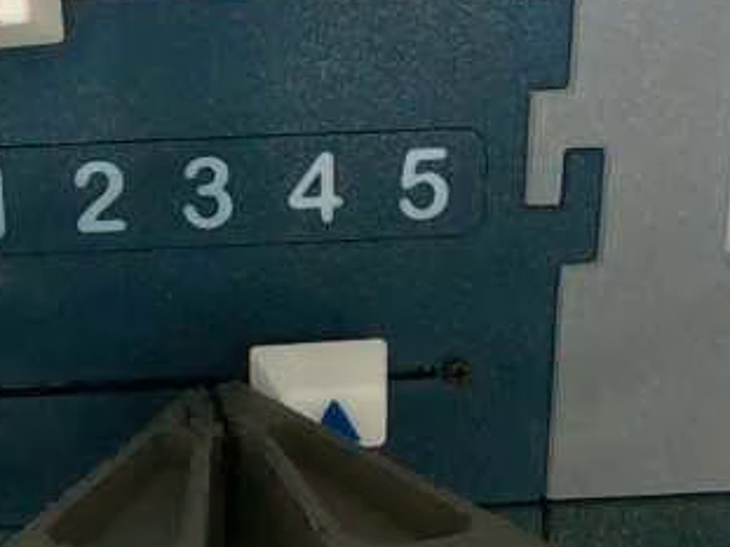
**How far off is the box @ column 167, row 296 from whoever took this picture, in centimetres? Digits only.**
14

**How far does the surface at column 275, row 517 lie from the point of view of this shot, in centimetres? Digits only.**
11

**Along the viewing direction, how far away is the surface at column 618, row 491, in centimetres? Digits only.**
16

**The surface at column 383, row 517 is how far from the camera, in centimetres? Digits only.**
10

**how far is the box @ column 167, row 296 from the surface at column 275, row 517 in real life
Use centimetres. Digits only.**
5

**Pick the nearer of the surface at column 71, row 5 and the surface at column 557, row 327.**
surface at column 71, row 5

